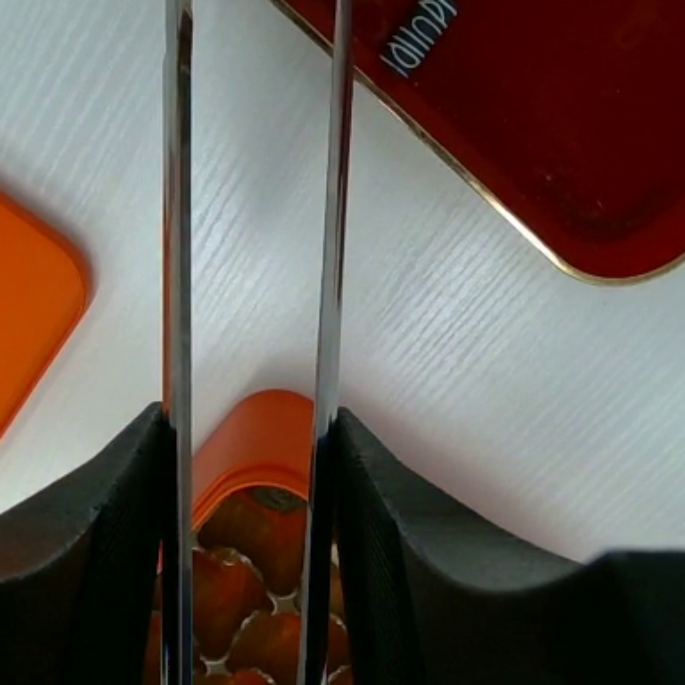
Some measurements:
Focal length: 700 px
(1) If the red tray @ <625, 77> were pushed sideways toward the image's nearest edge, would it go right or left?
Solution: Right.
(2) Would the test x < width / 2 evaluate to true for the red tray @ <625, 77>?
Solution: No.
